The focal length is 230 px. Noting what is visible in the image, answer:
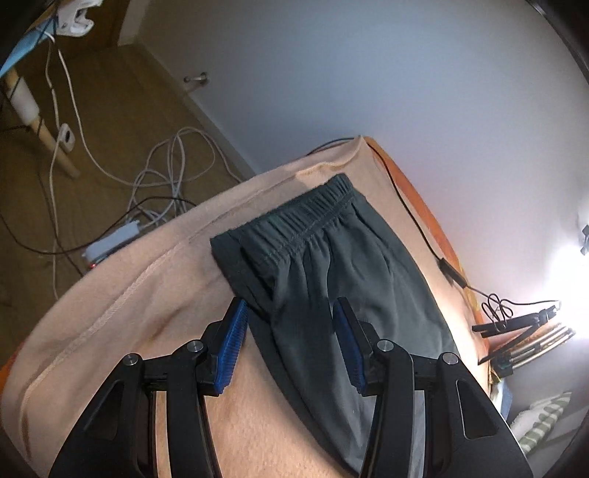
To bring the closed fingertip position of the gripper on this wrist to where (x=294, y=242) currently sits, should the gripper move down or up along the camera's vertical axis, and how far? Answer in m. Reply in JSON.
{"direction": "up", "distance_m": 0.036}

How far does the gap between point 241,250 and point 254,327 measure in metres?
0.042

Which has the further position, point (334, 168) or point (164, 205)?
point (164, 205)

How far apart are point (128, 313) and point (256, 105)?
1.692 ft

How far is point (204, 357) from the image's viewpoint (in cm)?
6.8

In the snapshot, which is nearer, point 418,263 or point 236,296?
point 236,296

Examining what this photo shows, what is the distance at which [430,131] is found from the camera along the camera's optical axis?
0.292 metres

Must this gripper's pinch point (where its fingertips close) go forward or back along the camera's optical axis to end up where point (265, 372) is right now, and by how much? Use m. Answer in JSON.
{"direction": "back", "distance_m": 0.024}

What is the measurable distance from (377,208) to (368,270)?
110 mm

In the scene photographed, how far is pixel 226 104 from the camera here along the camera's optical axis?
0.495 metres

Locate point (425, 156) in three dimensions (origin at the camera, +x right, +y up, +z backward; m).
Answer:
(0.233, 0.153, -0.320)

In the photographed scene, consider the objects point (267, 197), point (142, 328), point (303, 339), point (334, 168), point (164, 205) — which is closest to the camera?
point (142, 328)

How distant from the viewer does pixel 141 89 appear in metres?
0.484

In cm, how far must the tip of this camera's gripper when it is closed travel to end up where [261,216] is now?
5.5

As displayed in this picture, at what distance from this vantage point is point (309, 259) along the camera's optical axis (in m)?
0.136

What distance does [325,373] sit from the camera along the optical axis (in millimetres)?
108

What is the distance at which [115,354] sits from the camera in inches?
2.75

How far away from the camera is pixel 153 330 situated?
8.7 centimetres

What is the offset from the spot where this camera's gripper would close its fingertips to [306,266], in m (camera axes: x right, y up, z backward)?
(0.009, 0.022, -0.002)

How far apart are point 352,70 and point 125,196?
0.516 meters

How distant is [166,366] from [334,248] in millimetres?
120

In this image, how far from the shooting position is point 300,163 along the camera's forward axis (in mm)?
194

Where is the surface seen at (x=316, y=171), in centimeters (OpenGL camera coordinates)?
(2.3, 6.7, -19.7)

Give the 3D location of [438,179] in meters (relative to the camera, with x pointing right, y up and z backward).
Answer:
(0.261, 0.115, -0.327)

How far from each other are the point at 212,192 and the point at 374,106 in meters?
0.404

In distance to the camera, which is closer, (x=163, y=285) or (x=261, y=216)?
(x=163, y=285)

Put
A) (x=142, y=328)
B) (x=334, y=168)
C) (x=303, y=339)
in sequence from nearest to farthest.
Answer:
(x=142, y=328) < (x=303, y=339) < (x=334, y=168)
